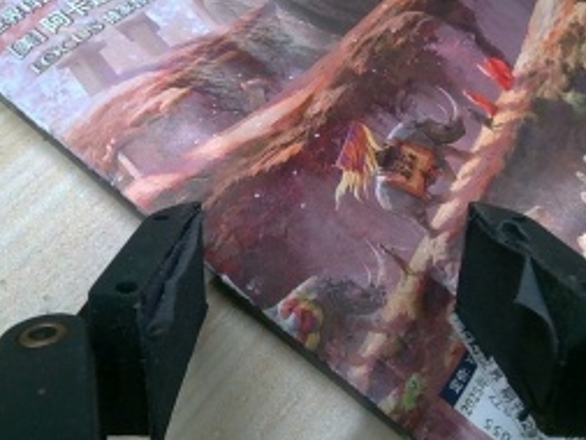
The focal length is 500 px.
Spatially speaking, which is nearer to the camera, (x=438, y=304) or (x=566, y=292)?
(x=566, y=292)

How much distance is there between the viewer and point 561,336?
0.221ft

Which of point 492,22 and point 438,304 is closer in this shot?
point 438,304

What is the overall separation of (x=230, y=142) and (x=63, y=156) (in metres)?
0.041

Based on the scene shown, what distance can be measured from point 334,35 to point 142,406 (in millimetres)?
109

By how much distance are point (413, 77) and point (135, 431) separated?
0.355 ft

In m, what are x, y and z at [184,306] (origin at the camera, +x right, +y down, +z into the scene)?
(-0.017, 0.014, 0.080)

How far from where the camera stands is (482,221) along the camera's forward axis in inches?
3.37

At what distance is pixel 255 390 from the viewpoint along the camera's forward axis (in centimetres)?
10.1

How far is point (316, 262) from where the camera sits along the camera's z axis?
10.8cm

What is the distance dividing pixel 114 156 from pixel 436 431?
0.296ft

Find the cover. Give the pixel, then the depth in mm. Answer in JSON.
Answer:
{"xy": [357, 91], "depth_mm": 130}

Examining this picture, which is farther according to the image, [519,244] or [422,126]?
[422,126]

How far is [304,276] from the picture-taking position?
107 millimetres

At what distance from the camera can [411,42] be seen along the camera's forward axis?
0.460 ft

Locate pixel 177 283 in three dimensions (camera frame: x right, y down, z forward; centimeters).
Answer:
(-1.7, 1.0, 7.6)

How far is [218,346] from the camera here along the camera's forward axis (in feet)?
0.343

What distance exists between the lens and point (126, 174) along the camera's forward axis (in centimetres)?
11.4
